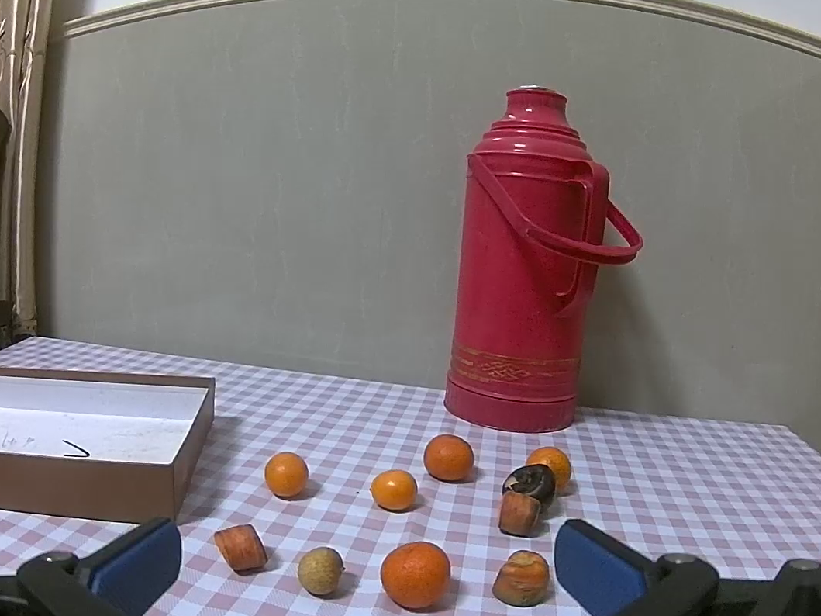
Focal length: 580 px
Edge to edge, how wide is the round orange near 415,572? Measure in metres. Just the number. 0.038
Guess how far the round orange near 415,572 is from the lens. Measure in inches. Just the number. 11.8
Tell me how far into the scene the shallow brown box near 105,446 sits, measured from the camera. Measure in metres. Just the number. 0.482
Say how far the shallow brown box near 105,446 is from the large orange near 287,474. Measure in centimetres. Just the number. 18.7
